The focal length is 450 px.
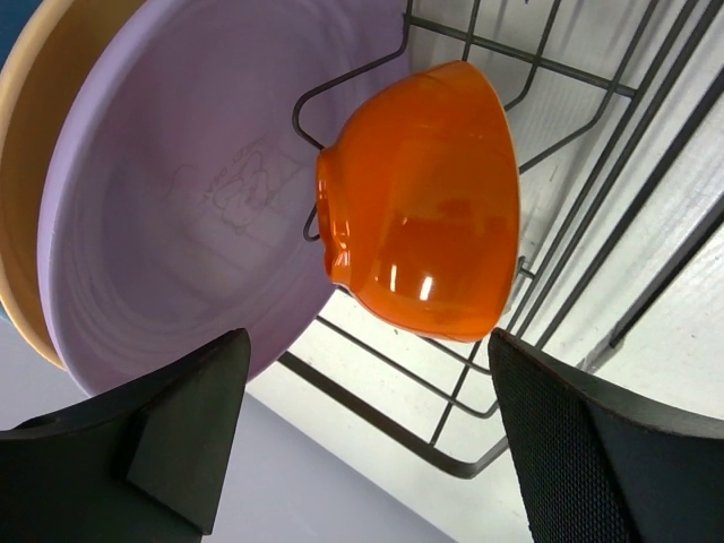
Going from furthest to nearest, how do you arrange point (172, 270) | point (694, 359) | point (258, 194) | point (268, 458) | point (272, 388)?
point (268, 458)
point (272, 388)
point (694, 359)
point (258, 194)
point (172, 270)

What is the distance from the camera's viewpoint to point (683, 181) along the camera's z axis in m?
0.193

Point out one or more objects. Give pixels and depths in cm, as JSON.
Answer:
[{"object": "tan plate", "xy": [32, 148], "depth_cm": 10.9}, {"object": "lilac plate", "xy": [181, 192], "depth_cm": 15.9}, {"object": "orange bowl", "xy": [424, 204], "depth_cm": 15.1}]

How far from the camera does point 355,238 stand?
0.165 metres

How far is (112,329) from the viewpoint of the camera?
0.487 feet

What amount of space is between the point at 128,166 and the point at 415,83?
10.1 centimetres

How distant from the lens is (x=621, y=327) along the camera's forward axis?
26.3cm

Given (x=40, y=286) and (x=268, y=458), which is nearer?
(x=40, y=286)

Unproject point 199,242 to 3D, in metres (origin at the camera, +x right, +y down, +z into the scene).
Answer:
(-0.070, -0.015, 0.181)

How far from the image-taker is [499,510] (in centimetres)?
54.3

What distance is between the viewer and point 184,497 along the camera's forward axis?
3.89 inches

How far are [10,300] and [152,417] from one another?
73 mm

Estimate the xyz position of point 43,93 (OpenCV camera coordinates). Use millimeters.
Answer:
(-79, -45, 106)

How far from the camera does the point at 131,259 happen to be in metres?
0.149

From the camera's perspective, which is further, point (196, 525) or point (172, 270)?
point (172, 270)

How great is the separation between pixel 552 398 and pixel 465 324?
6.5 cm

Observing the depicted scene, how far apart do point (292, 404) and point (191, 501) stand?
0.684 metres

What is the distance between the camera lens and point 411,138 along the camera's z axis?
153 millimetres
